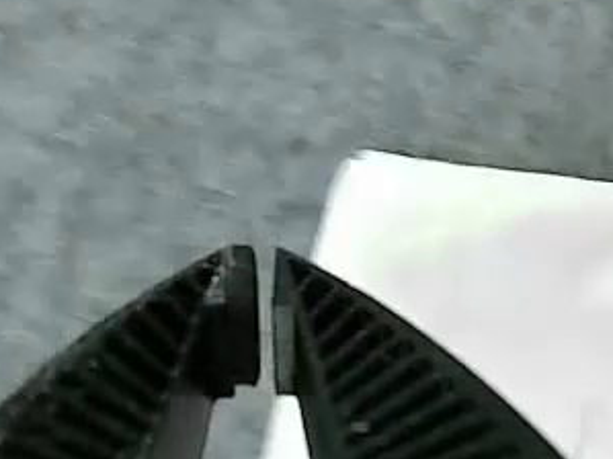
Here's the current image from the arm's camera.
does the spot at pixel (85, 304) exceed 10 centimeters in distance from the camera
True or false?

true

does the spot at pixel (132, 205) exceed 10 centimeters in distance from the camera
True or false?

true

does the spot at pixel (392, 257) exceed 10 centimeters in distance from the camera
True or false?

true

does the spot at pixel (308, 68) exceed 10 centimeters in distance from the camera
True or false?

true

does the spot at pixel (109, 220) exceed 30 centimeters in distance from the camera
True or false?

false

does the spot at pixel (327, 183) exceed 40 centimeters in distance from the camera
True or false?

false

